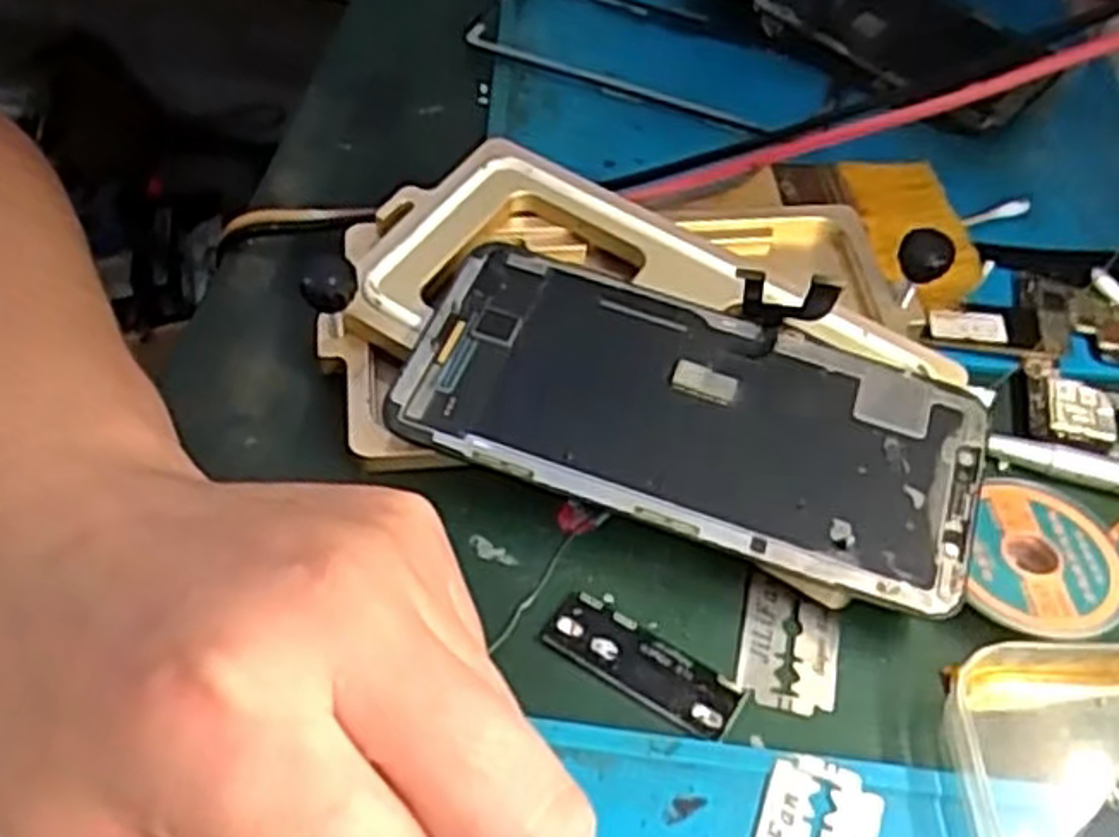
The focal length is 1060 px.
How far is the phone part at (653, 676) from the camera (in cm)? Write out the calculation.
Edge pixels: (555, 611), (732, 722)
True size ≈ 4.6 cm
Size in the image = √((732 - 555)² + (722 - 611)²) = 209 px
Distance from the camera = focal length · true size / size in the image = 1060 · 4.6 / 209 = 23.3 cm
